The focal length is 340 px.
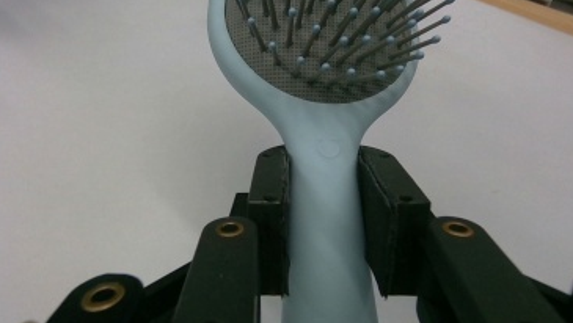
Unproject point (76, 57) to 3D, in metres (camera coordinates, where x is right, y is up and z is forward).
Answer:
(-0.167, 0.083, 0.270)

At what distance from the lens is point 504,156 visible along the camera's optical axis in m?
0.21

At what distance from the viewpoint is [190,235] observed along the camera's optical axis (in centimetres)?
17.6

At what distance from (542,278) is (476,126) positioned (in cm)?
10.5

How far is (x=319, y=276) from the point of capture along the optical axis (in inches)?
3.16

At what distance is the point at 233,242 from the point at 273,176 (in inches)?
0.82

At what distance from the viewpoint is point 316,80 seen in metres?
0.09

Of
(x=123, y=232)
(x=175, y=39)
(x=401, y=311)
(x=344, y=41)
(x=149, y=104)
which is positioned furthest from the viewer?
(x=175, y=39)

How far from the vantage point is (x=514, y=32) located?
0.31 meters

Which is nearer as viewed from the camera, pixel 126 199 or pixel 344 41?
pixel 344 41

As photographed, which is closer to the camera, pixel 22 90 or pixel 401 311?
pixel 401 311

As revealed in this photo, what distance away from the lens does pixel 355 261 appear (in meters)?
0.08

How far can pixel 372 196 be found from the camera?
0.258 ft

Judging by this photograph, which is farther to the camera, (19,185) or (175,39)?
(175,39)

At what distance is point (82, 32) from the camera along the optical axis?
11.58 inches

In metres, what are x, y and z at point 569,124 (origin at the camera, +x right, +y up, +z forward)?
(0.199, 0.026, 0.234)

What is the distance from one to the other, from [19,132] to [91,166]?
61 millimetres

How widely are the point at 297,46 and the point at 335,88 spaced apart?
1.5cm

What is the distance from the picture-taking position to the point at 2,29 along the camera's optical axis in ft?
0.96

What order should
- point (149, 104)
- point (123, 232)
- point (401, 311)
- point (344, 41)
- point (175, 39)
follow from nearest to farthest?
point (344, 41) < point (401, 311) < point (123, 232) < point (149, 104) < point (175, 39)

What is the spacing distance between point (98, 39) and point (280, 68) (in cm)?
26.2

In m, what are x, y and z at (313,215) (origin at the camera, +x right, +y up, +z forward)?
(0.007, -0.013, 0.083)
